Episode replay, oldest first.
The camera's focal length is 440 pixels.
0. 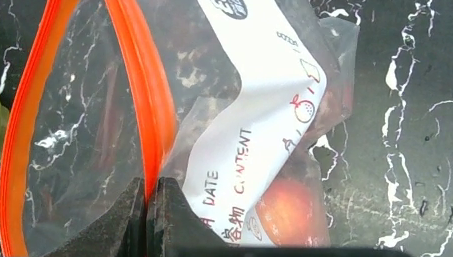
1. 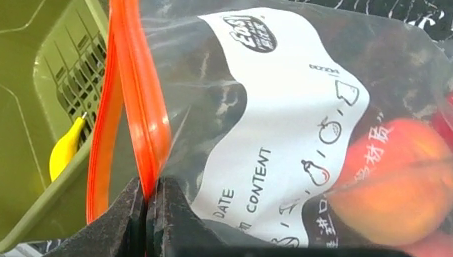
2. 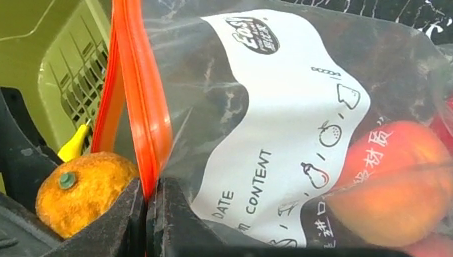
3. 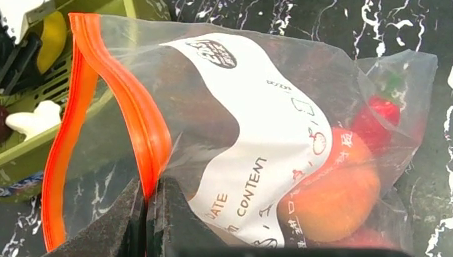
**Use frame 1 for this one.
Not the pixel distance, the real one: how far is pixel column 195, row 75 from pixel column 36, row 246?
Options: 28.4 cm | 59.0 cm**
59.0 cm

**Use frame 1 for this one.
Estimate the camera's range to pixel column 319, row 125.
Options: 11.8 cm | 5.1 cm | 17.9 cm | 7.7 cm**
17.9 cm

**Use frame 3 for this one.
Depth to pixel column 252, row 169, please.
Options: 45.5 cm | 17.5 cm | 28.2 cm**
17.5 cm

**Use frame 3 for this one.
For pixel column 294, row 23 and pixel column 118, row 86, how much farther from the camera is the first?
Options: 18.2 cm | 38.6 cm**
38.6 cm

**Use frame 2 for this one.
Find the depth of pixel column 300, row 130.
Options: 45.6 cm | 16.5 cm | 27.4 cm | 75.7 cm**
16.5 cm

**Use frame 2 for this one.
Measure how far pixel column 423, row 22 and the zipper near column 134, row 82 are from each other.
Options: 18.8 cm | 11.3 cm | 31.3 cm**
31.3 cm

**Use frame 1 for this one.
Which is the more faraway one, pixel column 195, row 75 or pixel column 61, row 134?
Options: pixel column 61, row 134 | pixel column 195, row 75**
pixel column 61, row 134

